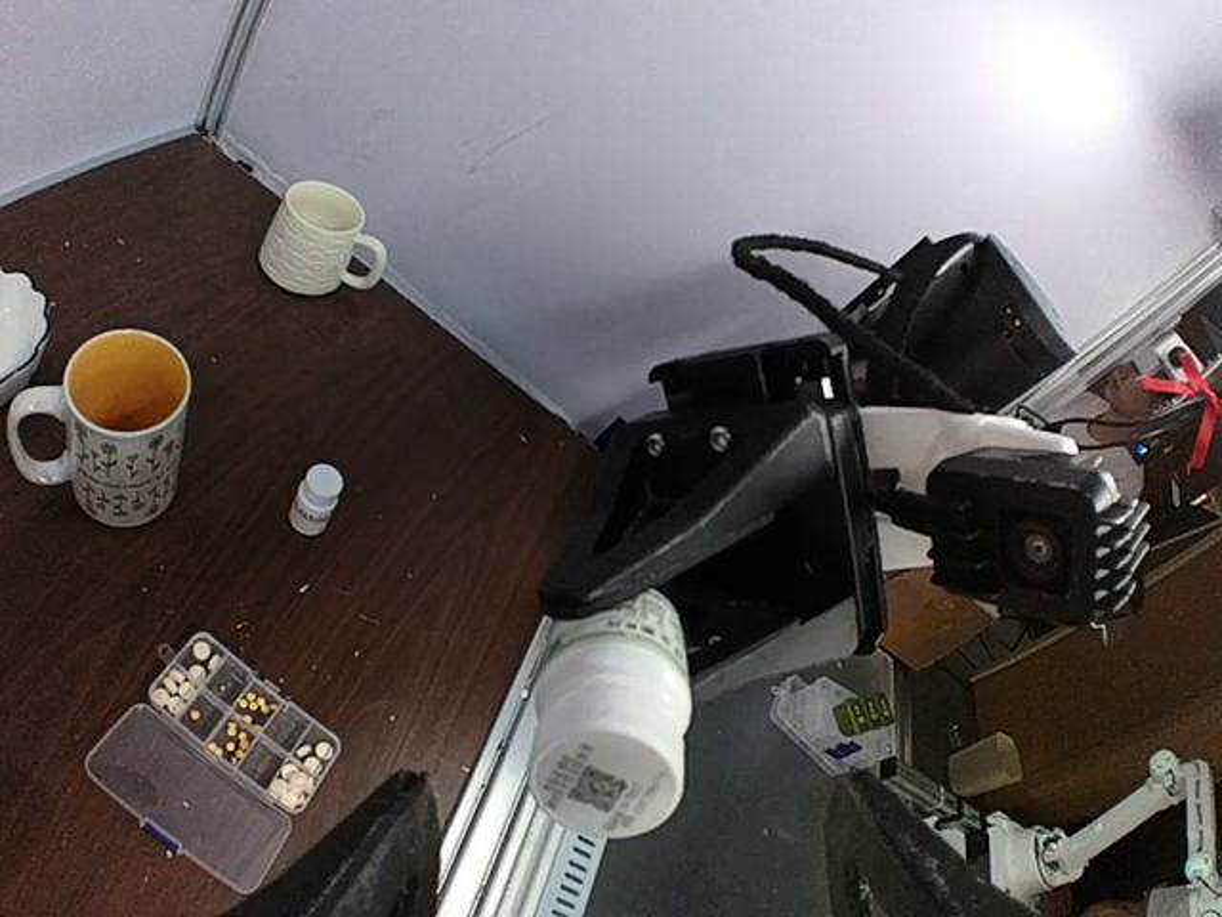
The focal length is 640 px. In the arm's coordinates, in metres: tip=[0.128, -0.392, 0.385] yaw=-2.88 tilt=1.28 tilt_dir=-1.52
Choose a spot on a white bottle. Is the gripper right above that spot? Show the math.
White bottle: pixel (613, 688)
Spot straight below the gripper: (626, 813)
Gap right in the picture: about -0.006 m
Gap up in the picture: about 0.020 m
Picture right, in the arm's axes = (cos(yaw), sin(yaw)) = (cos(-2.88), sin(-2.88)) = (-0.966, -0.259)
Picture up, in the arm's axes = (-sin(yaw), cos(yaw)) = (0.259, -0.966)
Move = gap right * picture right + gap up * picture up = -0.006 * (-0.966, -0.259) + 0.020 * (0.259, -0.966) = (0.011, -0.018) m
New position = tip + move = (0.128, -0.392) + (0.011, -0.018) = (0.139, -0.410) m
Distance to move = sqrt(0.011^2 + (-0.018)^2) = 0.021 m
Lined up (within 0.02 m)? 0.021 >= 0.02, so no
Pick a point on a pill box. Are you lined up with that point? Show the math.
Pill box: pixel (218, 759)
Spot straight below the gripper: (626, 813)
Gap right in the picture: about -0.068 m
Gap up in the picture: about 0.072 m
Picture right, in the arm's axes = (cos(yaw), sin(yaw)) = (cos(-2.88), sin(-2.88)) = (-0.966, -0.259)
Picture up, in the arm's axes = (-sin(yaw), cos(yaw)) = (0.259, -0.966)
Move = gap right * picture right + gap up * picture up = -0.068 * (-0.966, -0.259) + 0.072 * (0.259, -0.966) = (0.084, -0.052) m
New position = tip + move = (0.128, -0.392) + (0.084, -0.052) = (0.212, -0.444) m
Distance to move = sqrt(0.084^2 + (-0.052)^2) = 0.099 m
Lined up (within 0.02 m)? 0.099 >= 0.02, so no
